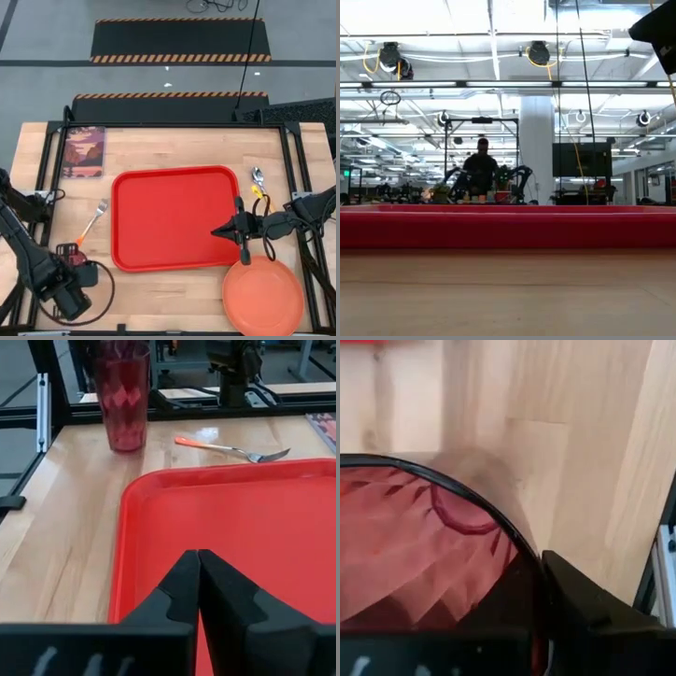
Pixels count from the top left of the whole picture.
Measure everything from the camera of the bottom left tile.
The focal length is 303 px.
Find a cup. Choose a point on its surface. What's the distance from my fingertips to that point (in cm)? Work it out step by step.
Where the fingertips would meet: at (195, 560), depth ≈ 10.9 cm
Cup: at (122, 391), depth ≈ 43.8 cm
Ahead = object depth - fingertip depth = 43.8 - 10.9 = 32.9 cm
Right of the fingertips ≈ -7.4 cm
Down from the fingertips ≈ -18.9 cm
Total distance = sqrt(ahead^2 + right^2 + down^2) = sqrt(32.9^2 + (-7.4)^2 + (-18.9)^2) = 38.7 cm
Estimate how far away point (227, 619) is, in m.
0.068
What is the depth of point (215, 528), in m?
0.370
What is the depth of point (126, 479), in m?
0.463
